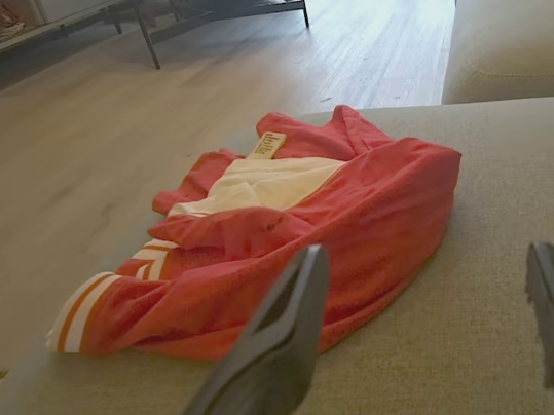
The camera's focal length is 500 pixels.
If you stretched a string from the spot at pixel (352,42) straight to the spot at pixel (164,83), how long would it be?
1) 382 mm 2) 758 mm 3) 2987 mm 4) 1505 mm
2)
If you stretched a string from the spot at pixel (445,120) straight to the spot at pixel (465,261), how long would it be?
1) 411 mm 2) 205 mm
2)
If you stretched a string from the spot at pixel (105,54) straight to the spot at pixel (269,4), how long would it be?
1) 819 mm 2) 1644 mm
1)
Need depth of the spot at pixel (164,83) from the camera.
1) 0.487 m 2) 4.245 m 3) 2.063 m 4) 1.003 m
3)
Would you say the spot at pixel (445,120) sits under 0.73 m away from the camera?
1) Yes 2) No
1)
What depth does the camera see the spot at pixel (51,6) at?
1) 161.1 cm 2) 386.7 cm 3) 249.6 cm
3)
